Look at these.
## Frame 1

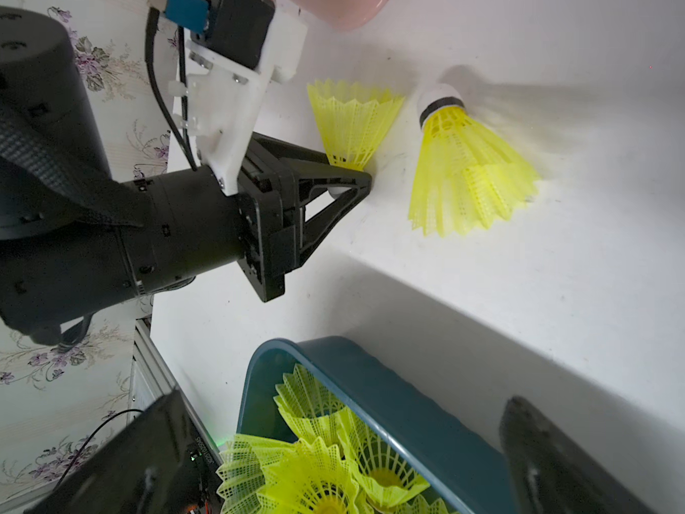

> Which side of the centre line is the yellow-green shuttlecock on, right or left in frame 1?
Right.
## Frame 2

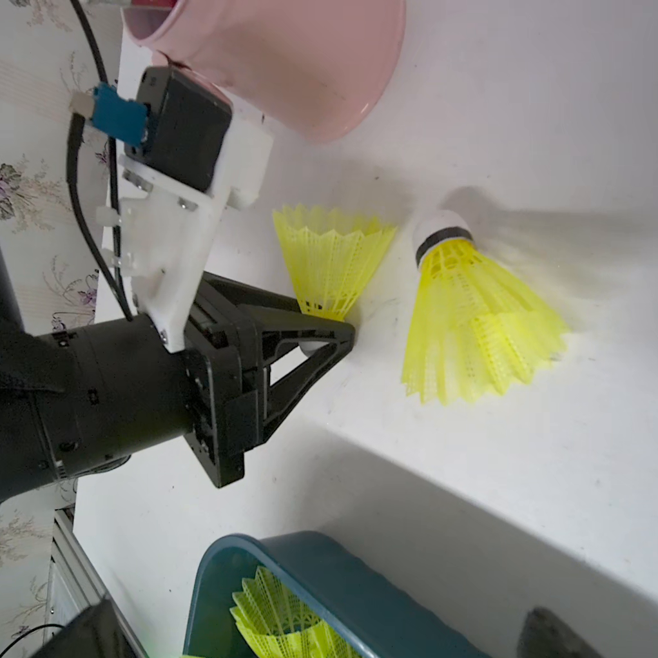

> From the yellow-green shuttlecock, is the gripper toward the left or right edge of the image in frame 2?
Left.
